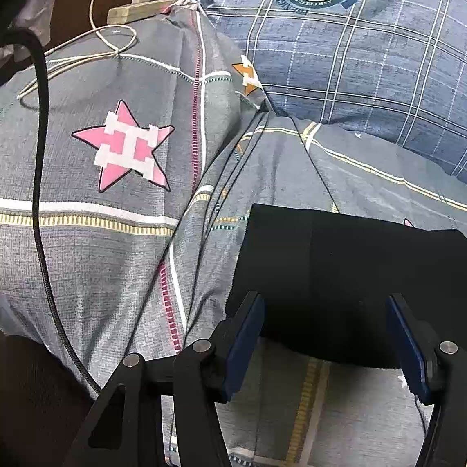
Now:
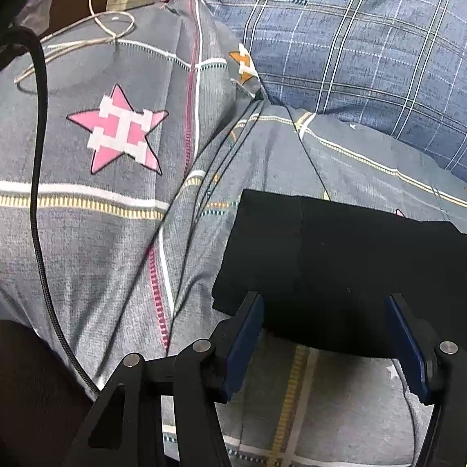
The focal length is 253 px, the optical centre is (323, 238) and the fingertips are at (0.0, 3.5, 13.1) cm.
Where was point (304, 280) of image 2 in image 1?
[310, 289]
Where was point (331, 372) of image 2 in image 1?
[343, 384]
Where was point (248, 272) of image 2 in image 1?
[257, 284]
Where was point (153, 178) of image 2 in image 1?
[162, 195]
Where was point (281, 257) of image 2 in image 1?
[293, 272]
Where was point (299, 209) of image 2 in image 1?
[309, 223]
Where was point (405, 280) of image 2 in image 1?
[411, 287]
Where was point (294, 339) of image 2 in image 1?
[302, 350]
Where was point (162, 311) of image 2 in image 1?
[174, 327]
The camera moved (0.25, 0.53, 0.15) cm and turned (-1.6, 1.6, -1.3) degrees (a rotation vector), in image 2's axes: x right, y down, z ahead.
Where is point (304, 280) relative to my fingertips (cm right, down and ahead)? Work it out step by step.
In image 1: (310, 289)
Lens distortion: small
With the camera's turn undone = (310, 289) rotated by (1.6, -1.6, 1.3) degrees = (302, 281)
Parallax in x = 302 - 304 = -2 px, too small to triangulate
Depth by eye: about 17.0 cm
Right of the camera = (x - centre x) * depth / focal length = (304 - 323) * 17.0 / 253 = -1.3 cm
Down from the camera = (y - centre y) * depth / focal length = (280 - 238) * 17.0 / 253 = 2.8 cm
Offset = (right, down, depth) - fingertips = (-1.3, 2.8, 17.0) - (0.0, 3.5, 13.1) = (-1.3, -0.7, 3.9) cm
Between the fingers? no
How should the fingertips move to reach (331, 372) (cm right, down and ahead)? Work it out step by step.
In image 1: (343, 384)
Lens distortion: too large to triangulate
Depth by eye: about 17.2 cm
Right of the camera: about 0.6 cm
Down from the camera: about 10.1 cm
Offset = (right, down, depth) - fingertips = (0.6, 10.1, 17.2) - (0.0, 3.5, 13.1) = (0.6, 6.6, 4.1) cm
Between the fingers? no
